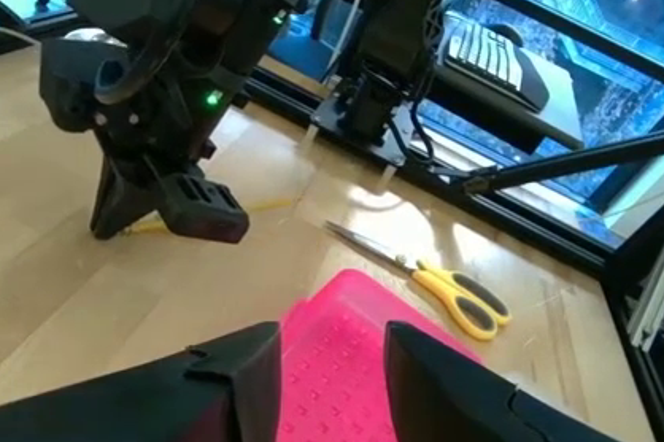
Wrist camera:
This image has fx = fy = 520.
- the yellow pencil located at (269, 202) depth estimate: 50cm
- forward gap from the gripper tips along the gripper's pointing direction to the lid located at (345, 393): 20cm
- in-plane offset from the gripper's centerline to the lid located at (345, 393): right by 4cm and down by 15cm
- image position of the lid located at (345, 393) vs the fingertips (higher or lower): lower
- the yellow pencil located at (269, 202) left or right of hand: left
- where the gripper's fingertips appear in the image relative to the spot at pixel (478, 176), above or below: below
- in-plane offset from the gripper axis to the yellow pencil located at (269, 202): left by 1cm and down by 7cm
